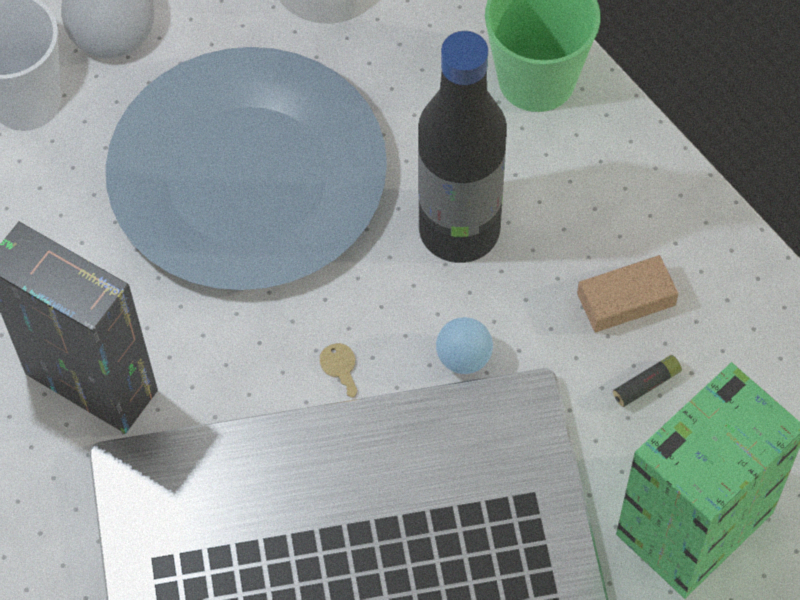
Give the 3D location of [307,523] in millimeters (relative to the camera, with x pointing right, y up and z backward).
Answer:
(-62, -151, -1419)

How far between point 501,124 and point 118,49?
33.1 centimetres

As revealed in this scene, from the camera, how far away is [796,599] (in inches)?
55.27

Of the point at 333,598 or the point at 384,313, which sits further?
the point at 384,313

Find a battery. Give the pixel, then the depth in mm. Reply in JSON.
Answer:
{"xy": [647, 380], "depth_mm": 1462}

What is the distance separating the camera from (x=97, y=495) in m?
1.430

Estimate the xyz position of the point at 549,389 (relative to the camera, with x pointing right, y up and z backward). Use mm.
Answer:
(104, -62, -1462)

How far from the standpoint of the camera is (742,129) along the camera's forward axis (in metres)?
2.556

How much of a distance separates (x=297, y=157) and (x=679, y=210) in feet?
0.931

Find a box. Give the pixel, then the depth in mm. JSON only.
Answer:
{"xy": [627, 293], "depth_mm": 1486}

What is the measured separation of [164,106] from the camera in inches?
61.76

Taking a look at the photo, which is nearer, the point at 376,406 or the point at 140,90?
the point at 376,406

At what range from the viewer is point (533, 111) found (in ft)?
5.175

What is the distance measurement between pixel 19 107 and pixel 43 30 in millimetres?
59

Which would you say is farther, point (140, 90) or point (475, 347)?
point (140, 90)

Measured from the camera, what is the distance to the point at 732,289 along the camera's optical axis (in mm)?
1509

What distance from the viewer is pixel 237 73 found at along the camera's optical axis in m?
1.581

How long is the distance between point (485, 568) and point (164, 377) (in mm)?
268

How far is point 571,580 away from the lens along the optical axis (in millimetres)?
1399
